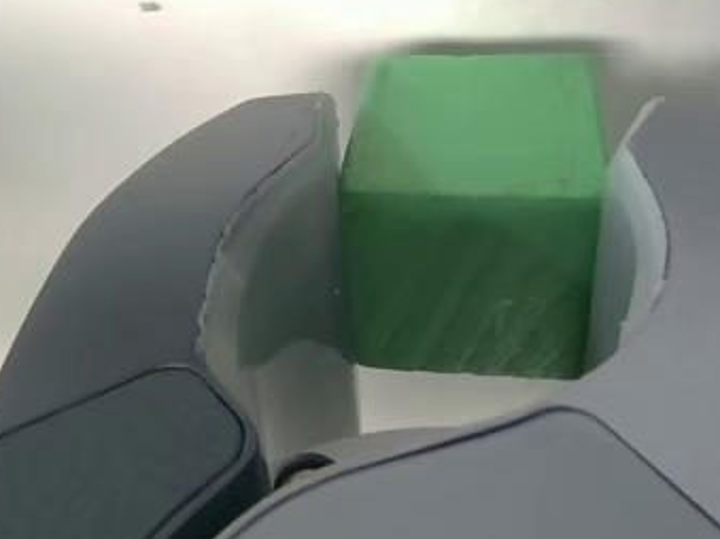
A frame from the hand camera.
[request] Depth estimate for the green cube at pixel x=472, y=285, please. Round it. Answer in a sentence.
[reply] The camera sees the green cube at pixel x=472, y=285 at a depth of 0.12m.
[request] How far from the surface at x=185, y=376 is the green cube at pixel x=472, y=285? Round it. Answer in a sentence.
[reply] The distance separating the green cube at pixel x=472, y=285 and the surface at x=185, y=376 is roughly 0.06m.
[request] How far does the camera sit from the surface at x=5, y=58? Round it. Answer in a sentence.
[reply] The depth at the surface at x=5, y=58 is 0.19m.
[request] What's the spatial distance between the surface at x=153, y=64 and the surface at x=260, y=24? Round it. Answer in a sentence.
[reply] The vector from the surface at x=153, y=64 to the surface at x=260, y=24 has a length of 0.03m.
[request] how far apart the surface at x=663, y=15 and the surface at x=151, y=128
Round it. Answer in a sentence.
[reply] The actual distance between the surface at x=663, y=15 and the surface at x=151, y=128 is close to 0.11m.
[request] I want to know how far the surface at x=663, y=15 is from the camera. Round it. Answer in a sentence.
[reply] The surface at x=663, y=15 is at a depth of 0.15m.
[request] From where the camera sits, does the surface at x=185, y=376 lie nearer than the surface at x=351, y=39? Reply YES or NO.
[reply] YES
